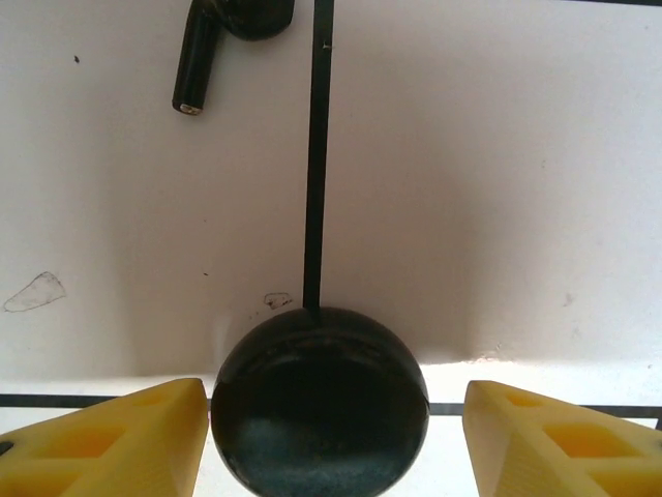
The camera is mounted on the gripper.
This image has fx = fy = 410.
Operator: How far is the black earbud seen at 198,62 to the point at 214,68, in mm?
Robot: 4 millimetres
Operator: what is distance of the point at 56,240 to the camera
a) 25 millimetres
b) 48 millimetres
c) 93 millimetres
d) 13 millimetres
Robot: c
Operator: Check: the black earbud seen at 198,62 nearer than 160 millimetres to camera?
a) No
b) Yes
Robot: b
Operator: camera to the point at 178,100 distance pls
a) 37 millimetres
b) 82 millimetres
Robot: b
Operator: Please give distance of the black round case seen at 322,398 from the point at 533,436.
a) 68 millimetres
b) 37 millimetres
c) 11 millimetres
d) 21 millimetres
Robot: b
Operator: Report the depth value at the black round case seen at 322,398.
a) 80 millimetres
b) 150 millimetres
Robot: a
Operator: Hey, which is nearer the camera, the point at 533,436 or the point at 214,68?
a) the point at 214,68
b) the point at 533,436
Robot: b
